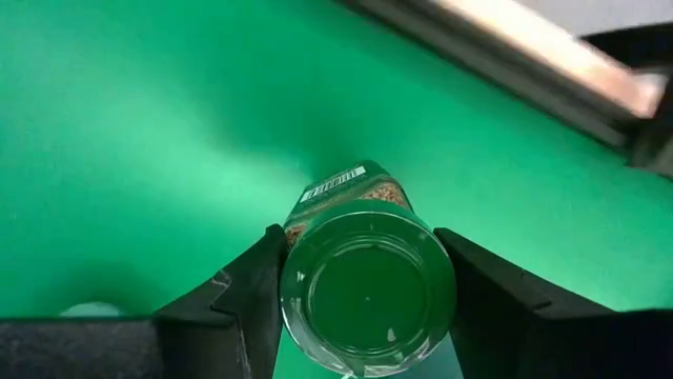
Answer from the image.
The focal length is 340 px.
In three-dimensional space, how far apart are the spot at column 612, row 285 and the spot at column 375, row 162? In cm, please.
~20 cm
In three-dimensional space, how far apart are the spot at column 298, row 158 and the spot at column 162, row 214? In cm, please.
~9 cm
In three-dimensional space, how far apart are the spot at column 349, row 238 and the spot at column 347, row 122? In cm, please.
~13 cm
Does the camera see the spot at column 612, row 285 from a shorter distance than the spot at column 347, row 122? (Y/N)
N
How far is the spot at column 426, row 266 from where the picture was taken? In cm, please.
~8 cm
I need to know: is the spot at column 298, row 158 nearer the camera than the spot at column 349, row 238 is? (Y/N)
N
